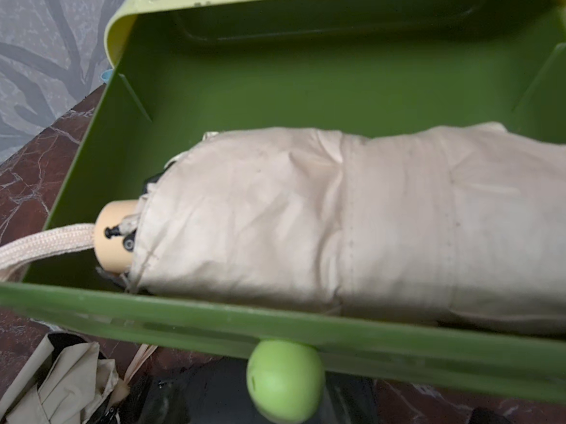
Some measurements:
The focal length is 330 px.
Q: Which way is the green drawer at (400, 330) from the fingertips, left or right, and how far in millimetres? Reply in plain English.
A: In the left-right direction, the green drawer at (400, 330) is displaced from the claw by 33 mm to the right.
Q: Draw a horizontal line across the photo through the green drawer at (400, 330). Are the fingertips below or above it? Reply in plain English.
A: The fingertips appear below the green drawer at (400, 330) in the photo.
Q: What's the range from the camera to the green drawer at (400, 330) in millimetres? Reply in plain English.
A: From the lens, the green drawer at (400, 330) is about 73 mm away.
